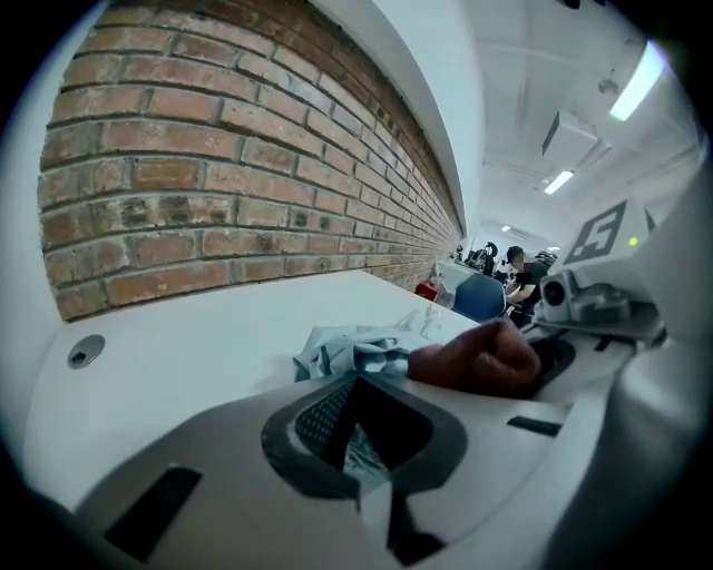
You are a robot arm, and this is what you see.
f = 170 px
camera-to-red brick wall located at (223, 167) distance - 18 cm
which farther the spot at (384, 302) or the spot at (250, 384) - the spot at (384, 302)
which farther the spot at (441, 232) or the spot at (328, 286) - the spot at (441, 232)
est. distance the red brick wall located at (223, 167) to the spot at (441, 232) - 169 cm
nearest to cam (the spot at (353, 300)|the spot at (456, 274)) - the spot at (353, 300)
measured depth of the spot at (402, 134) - 46 cm
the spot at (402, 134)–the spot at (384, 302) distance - 59 cm
